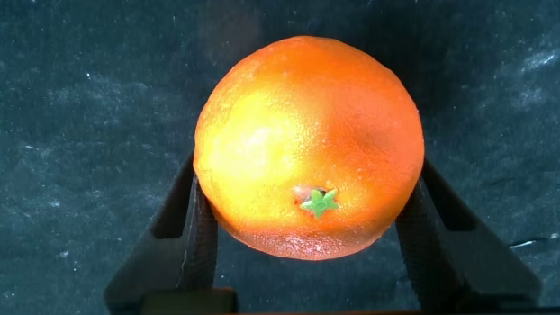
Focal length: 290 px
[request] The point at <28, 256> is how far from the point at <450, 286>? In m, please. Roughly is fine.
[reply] 0.19 m
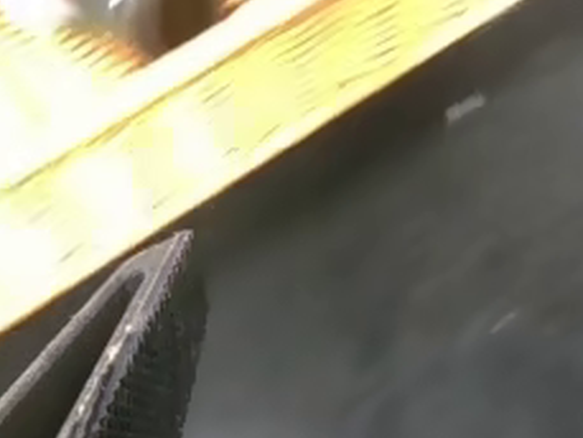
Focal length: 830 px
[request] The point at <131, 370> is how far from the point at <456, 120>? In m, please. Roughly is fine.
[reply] 0.21 m
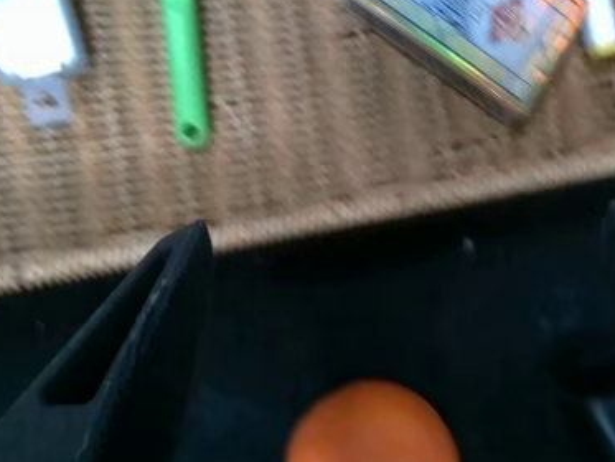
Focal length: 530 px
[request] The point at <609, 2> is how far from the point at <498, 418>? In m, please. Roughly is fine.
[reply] 0.21 m
